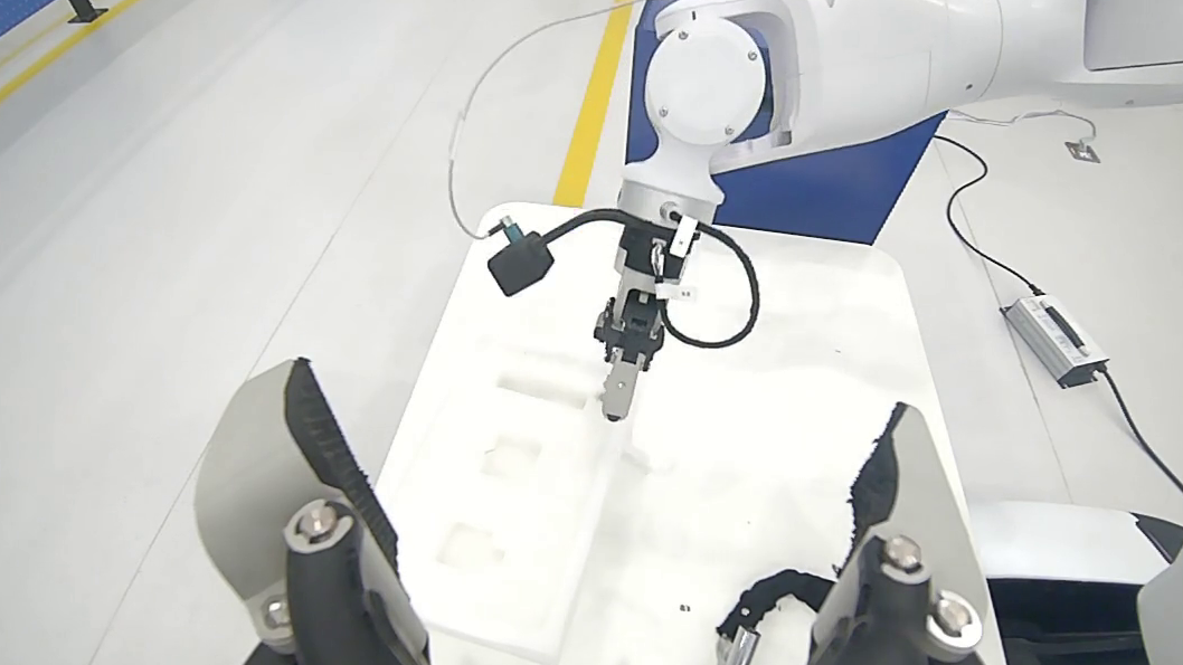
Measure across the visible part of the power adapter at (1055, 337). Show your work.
True size ~ 28.5 cm
Edges: (1023, 297), (1091, 380)
Size in the image = sqrt((1091 - 1023)**2 + (380 - 297)**2) = 107 px
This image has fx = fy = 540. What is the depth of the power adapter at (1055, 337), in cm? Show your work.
Distance from the camera = focal length * true size / size in the image = 540 * 28.5 / 107 = 143.8 cm
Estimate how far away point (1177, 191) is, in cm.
201.3
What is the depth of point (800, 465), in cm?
56.0
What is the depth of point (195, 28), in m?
2.306
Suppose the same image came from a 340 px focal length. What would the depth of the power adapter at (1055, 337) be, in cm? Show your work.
Distance from the camera = focal length * true size / size in the image = 340 * 28.5 / 107 = 90.6 cm
